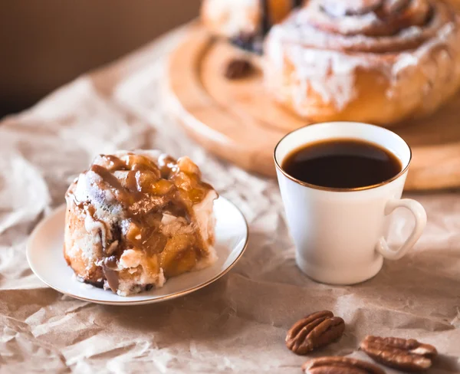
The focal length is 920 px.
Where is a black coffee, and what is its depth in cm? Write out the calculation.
Location: (341, 163)
Edge pixels: (283, 163), (401, 165)
Apparent size = sqrt((401 - 283)**2 + (165 - 163)**2) = 118 px
Actual size ~ 5.8 cm
Distance = focal length * actual size / apparent size = 920 * 5.8 / 118 = 45.2 cm
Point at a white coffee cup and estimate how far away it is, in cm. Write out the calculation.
Location: (344, 212)
Edge pixels: (338, 122), (350, 283)
Apparent size = sqrt((350 - 338)**2 + (283 - 122)**2) = 161 px
Actual size ~ 7.8 cm
Distance = focal length * actual size / apparent size = 920 * 7.8 / 161 = 44.6 cm
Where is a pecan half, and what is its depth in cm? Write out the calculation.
Location: (399, 352)
Edge pixels: (359, 346), (433, 359)
Apparent size = sqrt((433 - 359)**2 + (359 - 346)**2) = 75 px
Actual size ~ 3.2 cm
Distance = focal length * actual size / apparent size = 920 * 3.2 / 75 = 39.3 cm
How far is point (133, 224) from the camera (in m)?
0.416
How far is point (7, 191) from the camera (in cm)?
54.8
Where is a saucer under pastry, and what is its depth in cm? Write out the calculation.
Location: (172, 289)
Edge pixels: (31, 267), (244, 249)
Apparent size = sqrt((244 - 31)**2 + (267 - 249)**2) = 214 px
Actual size ~ 10.5 cm
Distance = focal length * actual size / apparent size = 920 * 10.5 / 214 = 45.1 cm
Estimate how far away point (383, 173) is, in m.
0.441
